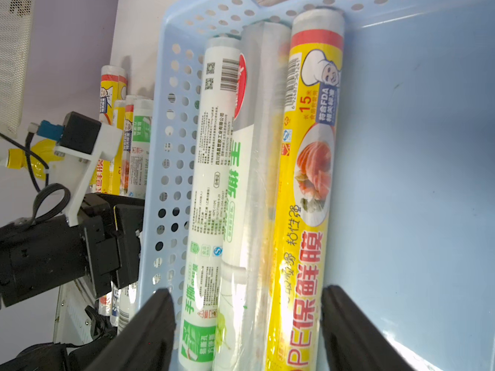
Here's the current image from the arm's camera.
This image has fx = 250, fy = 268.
- Does the extended centerline of the gripper come within 5 cm of the light-blue basket at x=434, y=171?
Options: No | Yes
- No
- What is the projected distance from the fingertips to the light-blue basket at x=434, y=171 along the approach direction?
Options: 11.9 cm | 5.0 cm | 7.7 cm
- 7.7 cm
